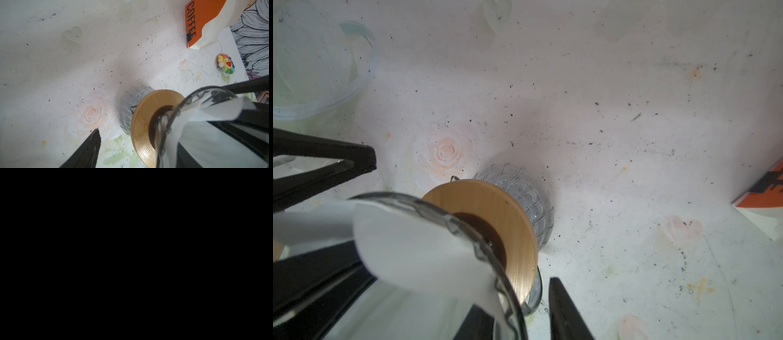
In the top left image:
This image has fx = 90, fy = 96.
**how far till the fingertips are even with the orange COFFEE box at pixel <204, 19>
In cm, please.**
The orange COFFEE box at pixel <204, 19>: 21.3 centimetres.

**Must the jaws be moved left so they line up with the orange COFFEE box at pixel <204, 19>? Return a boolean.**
false

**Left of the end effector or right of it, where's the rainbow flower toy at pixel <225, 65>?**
Right!

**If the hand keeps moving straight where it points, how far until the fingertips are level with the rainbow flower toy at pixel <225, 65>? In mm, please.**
243 millimetres forward.

